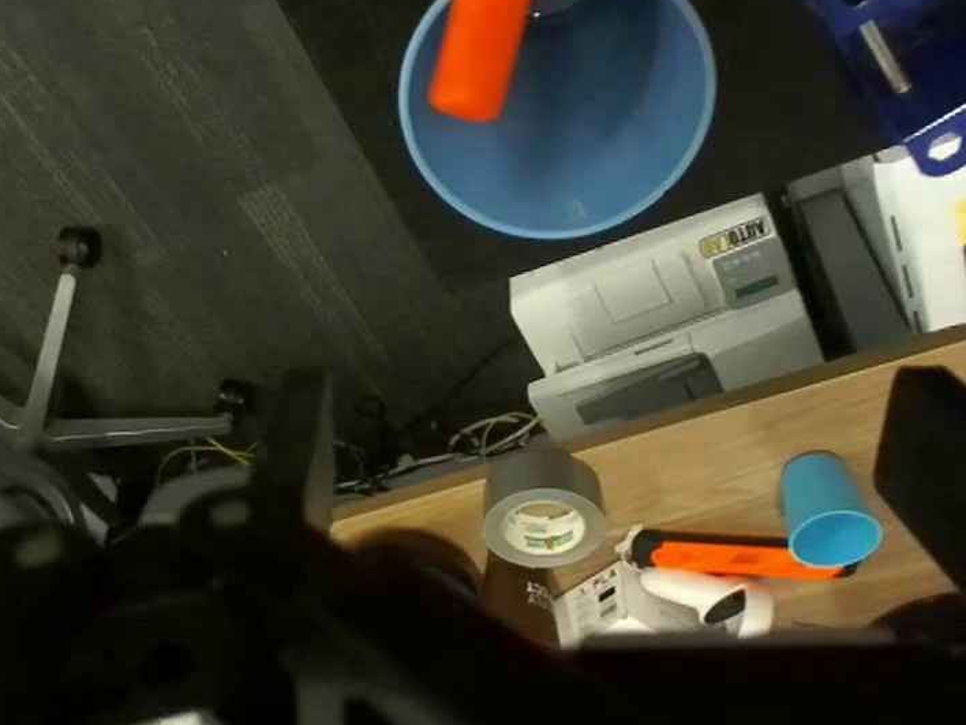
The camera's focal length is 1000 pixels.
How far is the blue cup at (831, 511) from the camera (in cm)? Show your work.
Actual size ≈ 10.0 cm
Edges: (821, 452), (840, 565)
Apparent size = sqrt((840 - 821)^2 + (565 - 452)^2) = 115 px
Depth = focal length * actual size / apparent size = 1000 * 10.0 / 115 = 87.0 cm
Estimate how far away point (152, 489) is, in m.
1.914
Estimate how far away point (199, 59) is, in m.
1.369
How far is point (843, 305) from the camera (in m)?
1.276
